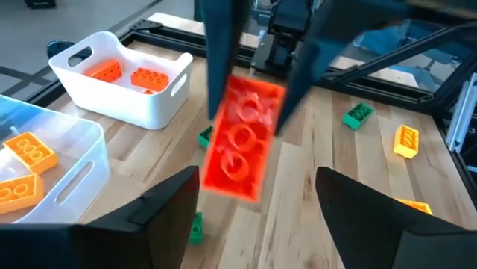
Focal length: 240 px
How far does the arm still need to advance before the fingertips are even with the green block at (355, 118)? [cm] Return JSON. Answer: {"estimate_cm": 34.5}
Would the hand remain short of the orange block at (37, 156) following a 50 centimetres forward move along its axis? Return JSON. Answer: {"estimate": false}
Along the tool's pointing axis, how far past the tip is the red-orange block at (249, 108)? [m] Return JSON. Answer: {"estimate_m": 0.025}
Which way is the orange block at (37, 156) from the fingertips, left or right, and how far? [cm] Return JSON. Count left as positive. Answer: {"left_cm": 28.6}
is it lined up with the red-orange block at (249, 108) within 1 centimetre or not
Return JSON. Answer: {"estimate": false}
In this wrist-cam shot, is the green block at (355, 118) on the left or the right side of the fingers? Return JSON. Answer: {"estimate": "right"}
